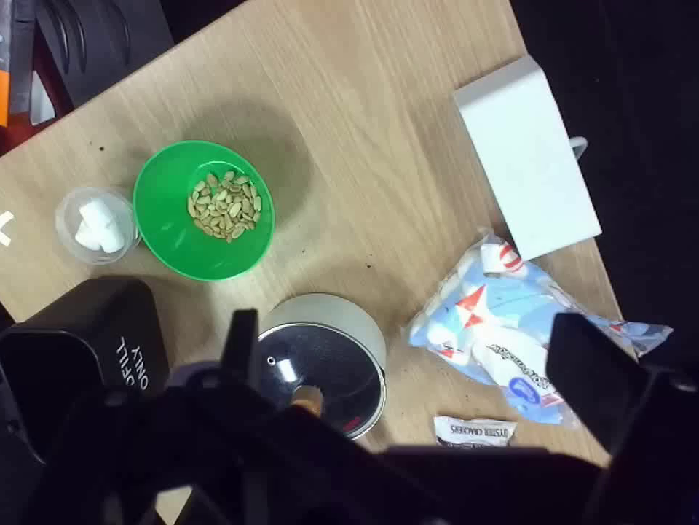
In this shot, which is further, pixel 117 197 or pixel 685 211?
pixel 685 211

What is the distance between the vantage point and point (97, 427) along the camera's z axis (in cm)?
9.4

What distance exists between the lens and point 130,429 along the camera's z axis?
96 mm

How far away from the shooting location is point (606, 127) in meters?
1.286

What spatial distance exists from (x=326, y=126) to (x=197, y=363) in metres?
0.368

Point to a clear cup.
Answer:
(96, 227)

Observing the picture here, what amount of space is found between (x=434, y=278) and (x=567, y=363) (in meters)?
0.482

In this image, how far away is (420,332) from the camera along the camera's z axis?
2.023 feet

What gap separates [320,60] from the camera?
54.9 centimetres

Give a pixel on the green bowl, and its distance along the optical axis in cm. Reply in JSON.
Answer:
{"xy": [167, 204], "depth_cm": 59.6}

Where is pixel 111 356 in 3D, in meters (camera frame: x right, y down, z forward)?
(-0.252, 0.100, 0.546)

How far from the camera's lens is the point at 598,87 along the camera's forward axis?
125.4 cm

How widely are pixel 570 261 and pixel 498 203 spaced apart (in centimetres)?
11.5

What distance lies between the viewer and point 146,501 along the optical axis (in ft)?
0.347

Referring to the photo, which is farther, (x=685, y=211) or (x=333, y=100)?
(x=685, y=211)

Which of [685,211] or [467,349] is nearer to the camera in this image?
[467,349]

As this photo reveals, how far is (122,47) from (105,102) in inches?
19.17

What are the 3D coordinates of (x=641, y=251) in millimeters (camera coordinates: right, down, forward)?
(727, -26, 1398)

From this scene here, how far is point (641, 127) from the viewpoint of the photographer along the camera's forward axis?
4.207 feet
